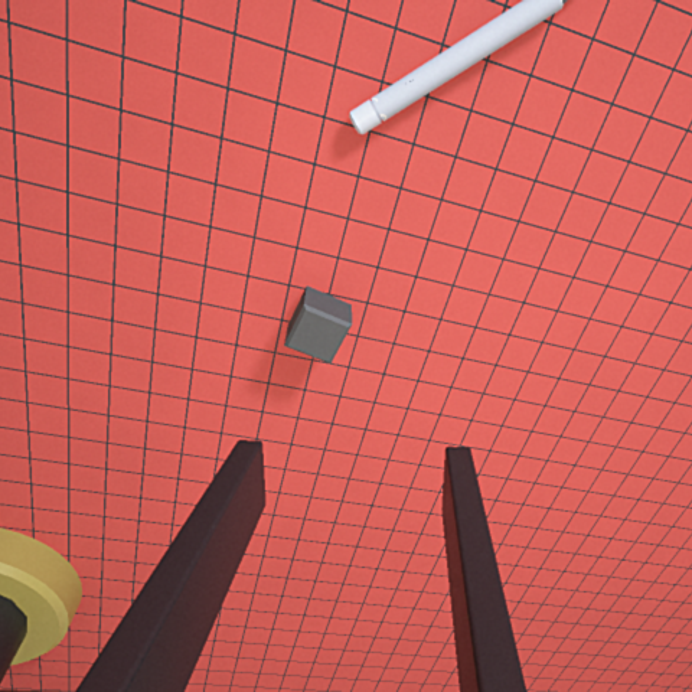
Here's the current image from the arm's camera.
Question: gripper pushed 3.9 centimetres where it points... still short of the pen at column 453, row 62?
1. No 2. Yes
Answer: 2

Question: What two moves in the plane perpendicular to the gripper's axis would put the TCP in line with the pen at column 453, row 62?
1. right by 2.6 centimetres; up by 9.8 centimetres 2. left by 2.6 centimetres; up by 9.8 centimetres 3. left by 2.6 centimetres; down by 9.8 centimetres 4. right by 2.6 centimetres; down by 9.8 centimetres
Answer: 1

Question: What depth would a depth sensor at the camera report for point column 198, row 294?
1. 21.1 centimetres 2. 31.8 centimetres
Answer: 1

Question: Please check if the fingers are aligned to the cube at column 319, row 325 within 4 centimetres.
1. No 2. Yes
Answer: 2

